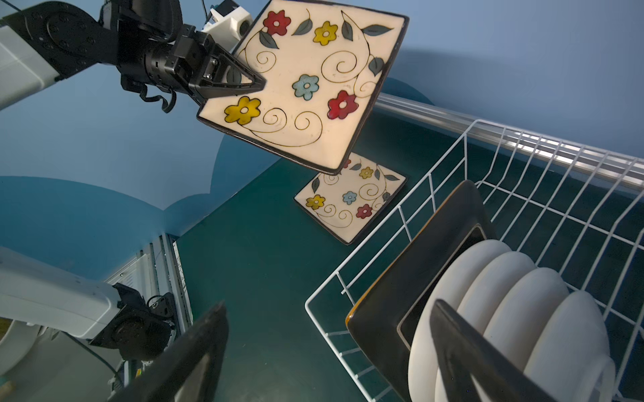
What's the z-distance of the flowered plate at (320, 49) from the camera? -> 291 mm
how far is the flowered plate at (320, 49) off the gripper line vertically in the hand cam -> 101 mm up
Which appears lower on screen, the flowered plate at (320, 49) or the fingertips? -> the fingertips
